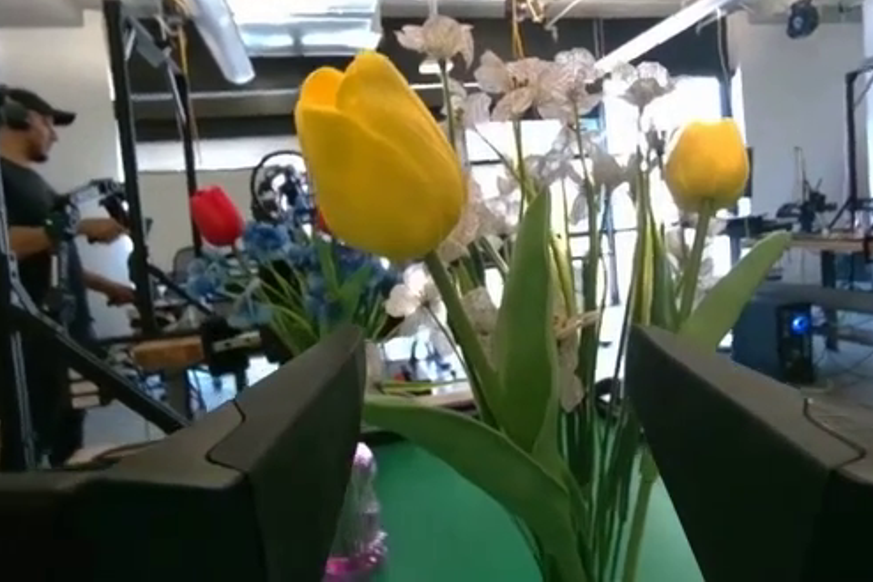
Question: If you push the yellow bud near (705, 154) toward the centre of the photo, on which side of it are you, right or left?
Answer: right

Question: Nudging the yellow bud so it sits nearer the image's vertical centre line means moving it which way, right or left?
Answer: left

